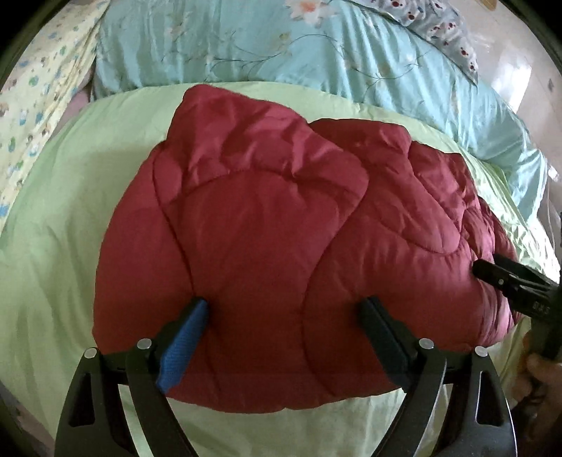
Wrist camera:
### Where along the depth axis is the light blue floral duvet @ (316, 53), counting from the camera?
Maybe 40 centimetres.

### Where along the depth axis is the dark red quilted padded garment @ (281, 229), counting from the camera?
Maybe 13 centimetres.

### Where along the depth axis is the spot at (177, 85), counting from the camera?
Maybe 43 centimetres.

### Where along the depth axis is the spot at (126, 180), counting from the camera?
Maybe 26 centimetres.

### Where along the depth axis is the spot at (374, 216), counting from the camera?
Maybe 14 centimetres.

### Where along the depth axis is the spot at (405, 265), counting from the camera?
Maybe 12 centimetres.

